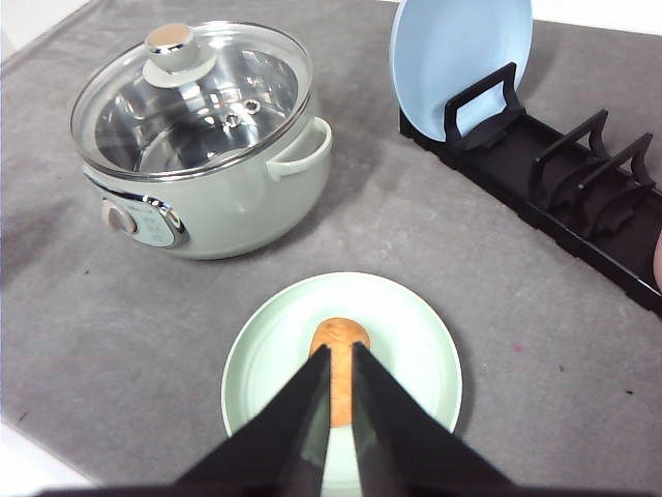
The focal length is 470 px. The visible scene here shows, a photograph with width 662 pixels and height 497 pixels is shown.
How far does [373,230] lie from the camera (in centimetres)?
51.0

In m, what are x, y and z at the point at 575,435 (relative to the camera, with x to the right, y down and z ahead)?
(0.185, 0.147, 0.369)

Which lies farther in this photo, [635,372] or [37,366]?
[37,366]

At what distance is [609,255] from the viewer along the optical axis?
43.4cm

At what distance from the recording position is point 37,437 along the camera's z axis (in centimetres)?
41.5

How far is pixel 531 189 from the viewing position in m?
0.471

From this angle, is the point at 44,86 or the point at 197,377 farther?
the point at 44,86

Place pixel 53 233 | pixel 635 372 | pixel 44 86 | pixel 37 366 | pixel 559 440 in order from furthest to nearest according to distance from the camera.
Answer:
pixel 44 86, pixel 53 233, pixel 37 366, pixel 635 372, pixel 559 440

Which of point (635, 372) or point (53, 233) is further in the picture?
point (53, 233)

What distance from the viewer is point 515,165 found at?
0.534 metres

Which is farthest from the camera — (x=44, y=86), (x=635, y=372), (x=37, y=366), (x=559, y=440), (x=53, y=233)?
(x=44, y=86)

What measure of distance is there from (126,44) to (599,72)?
74.3 centimetres

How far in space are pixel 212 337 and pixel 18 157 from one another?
435 millimetres

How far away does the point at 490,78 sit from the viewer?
1.710ft

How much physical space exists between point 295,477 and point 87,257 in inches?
21.34

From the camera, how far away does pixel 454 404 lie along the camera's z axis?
1.216 ft

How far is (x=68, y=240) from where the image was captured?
21.70 inches

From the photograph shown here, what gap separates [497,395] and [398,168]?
0.926ft

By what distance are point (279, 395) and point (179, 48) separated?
407 millimetres

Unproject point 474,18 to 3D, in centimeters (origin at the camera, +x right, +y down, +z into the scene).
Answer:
(15.0, -25.6, 52.6)

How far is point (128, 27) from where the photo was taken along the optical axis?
84.2cm

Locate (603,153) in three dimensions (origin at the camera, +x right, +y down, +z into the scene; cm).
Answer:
(28.0, -9.9, 50.1)

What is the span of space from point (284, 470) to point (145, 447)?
399 millimetres
